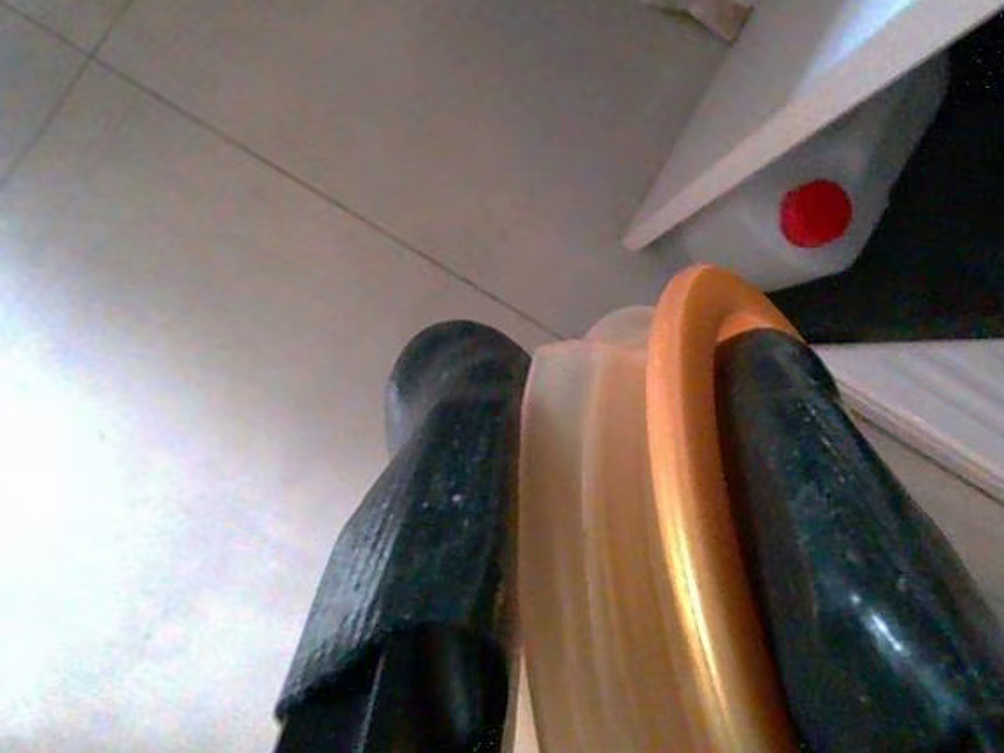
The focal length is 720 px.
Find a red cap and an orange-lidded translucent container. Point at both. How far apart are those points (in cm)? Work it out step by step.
Red cap: at (811, 215), depth ≈ 46.5 cm
Orange-lidded translucent container: at (623, 509), depth ≈ 7.5 cm
Gap in the image plane ≈ 17.9 cm
Depth gap = 46.5 - 7.5 = 39.0 cm
Distance = sqrt(gap in the image plane^2 + depth gap^2) = sqrt(17.9^2 + 39.0^2) = 42.9 cm
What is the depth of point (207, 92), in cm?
65.3
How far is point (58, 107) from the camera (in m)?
0.634
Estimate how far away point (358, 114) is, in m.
0.671
